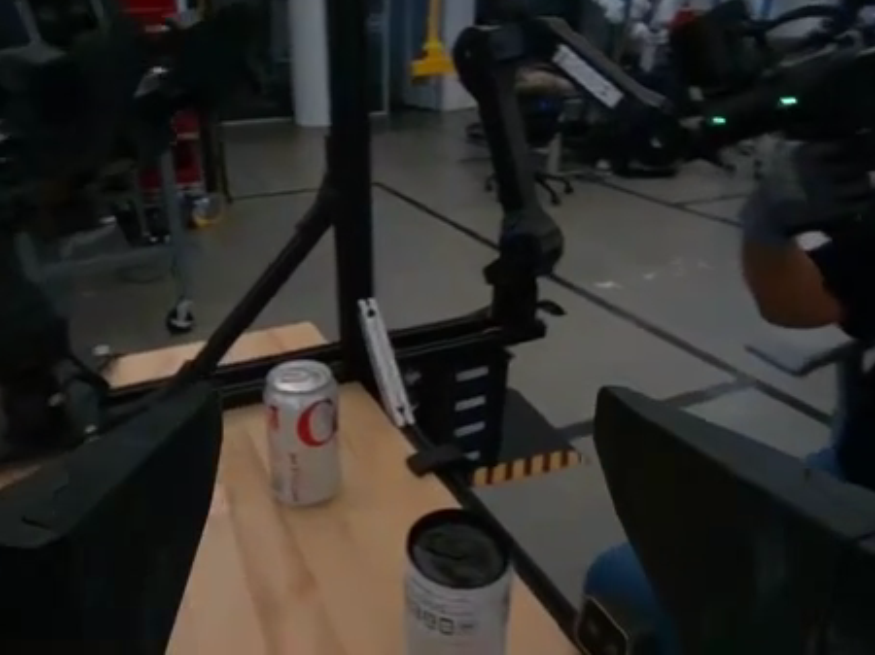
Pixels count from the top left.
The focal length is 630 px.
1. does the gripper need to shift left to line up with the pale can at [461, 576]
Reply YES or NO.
NO
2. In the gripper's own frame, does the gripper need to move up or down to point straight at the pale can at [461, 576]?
In the tool frame, pointing straight at the pale can at [461, 576] requires the gripper to move down.
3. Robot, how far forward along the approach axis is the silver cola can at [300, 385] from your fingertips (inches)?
Roughly 15.2 inches.
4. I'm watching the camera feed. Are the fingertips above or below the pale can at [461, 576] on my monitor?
The fingertips appear above the pale can at [461, 576] in the photo.
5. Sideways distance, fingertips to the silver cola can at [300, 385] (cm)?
Roughly 6.9 centimeters left for the silver cola can at [300, 385].
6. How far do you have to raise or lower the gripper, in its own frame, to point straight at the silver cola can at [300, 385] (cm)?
The up/down offset of the silver cola can at [300, 385] from the tool axis, in the end effector's frame, is 18.8 centimeters down.
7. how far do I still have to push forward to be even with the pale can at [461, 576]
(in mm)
The pale can at [461, 576] is 149 millimeters ahead.
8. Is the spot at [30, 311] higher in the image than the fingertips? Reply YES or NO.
YES.
